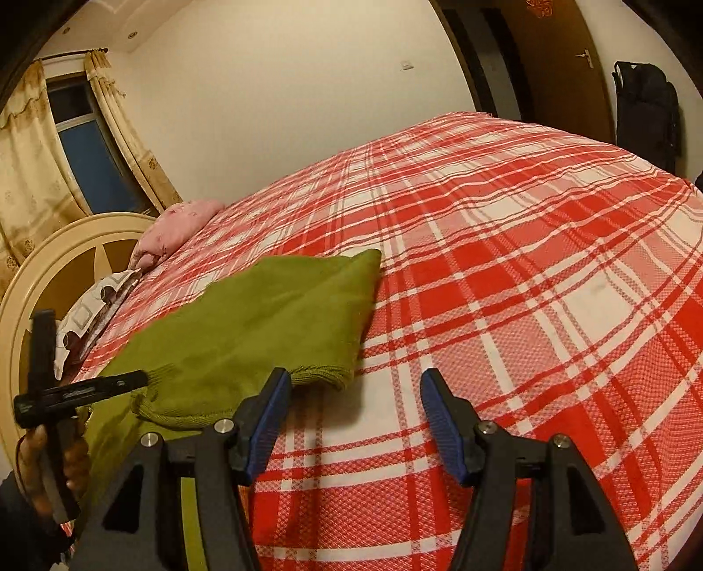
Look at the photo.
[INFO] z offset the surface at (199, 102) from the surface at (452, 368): 1263 mm.
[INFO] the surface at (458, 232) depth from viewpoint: 240 mm.
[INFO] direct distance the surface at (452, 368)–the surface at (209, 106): 2328 mm.
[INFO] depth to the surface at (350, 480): 110 mm.
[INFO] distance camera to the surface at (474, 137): 504 mm.
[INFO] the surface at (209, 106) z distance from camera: 1442 mm.
